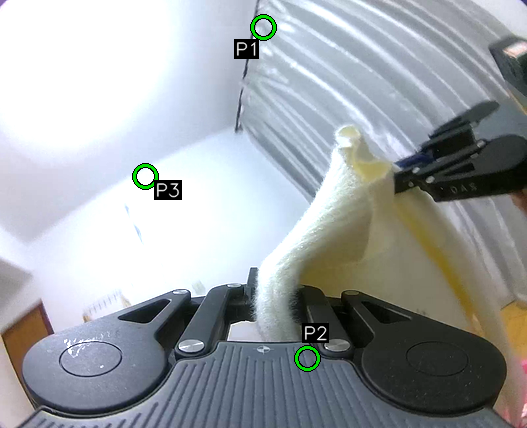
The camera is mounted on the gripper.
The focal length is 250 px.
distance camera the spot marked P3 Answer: 7.2ft.
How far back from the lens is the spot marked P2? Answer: 0.2ft.
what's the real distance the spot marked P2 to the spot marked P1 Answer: 6.1ft.
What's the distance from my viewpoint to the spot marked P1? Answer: 4.4ft.
